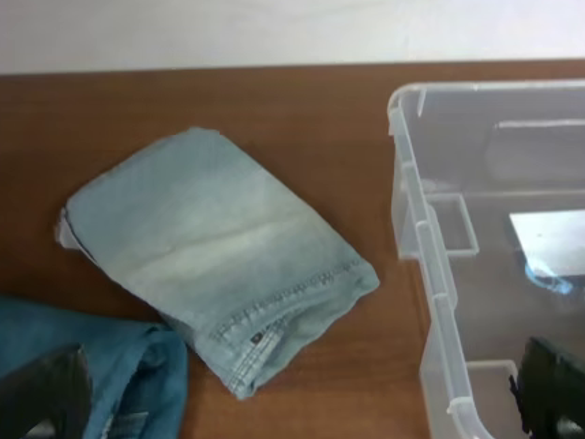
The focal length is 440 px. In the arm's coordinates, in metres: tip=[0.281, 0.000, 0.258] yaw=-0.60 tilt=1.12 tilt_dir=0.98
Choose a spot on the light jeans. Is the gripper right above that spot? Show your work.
Light jeans: at (187, 221)
Going straight down, the gripper lands: below the picture
Error right in the picture ≈ -0.111 m
Error up in the picture ≈ 0.201 m
Picture right, in the arm's axes = (cos(yaw), sin(yaw)) = (cos(-0.60), sin(-0.60)) = (0.825, -0.565)
Picture up, in the arm's axes = (-sin(yaw), cos(yaw)) = (0.565, 0.825)
Move = error right × picture right + error up × picture up = -0.111 × (0.825, -0.565) + 0.201 × (0.565, 0.825) = (0.022, 0.229) m
Goal = tip + move = (0.281, 0.000) + (0.022, 0.229) = (0.303, 0.229) m
Distance to move = √(0.022² + 0.229²) = 0.230 m
Lined up (within 0.02 m)? 0.230 ≥ 0.02, so no
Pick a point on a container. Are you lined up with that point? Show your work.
Container: at (569, 203)
Going straight down, the gripper lands: below the picture
Error right in the picture ≈ 0.264 m
Error up in the picture ≈ 0.251 m
Picture right, in the arm's axes = (cos(yaw), sin(yaw)) = (cos(-0.60), sin(-0.60)) = (0.825, -0.565)
Picture up, in the arm's axes = (-sin(yaw), cos(yaw)) = (0.565, 0.825)
Move = error right × picture right + error up × picture up = 0.264 × (0.825, -0.565) + 0.251 × (0.565, 0.825) = (0.360, 0.058) m
Goal = tip + move = (0.281, 0.000) + (0.360, 0.058) = (0.641, 0.058) m
Distance to move = √(0.360² + 0.058²) = 0.365 m
Lined up (within 0.02 m)? 0.365 ≥ 0.02, so no
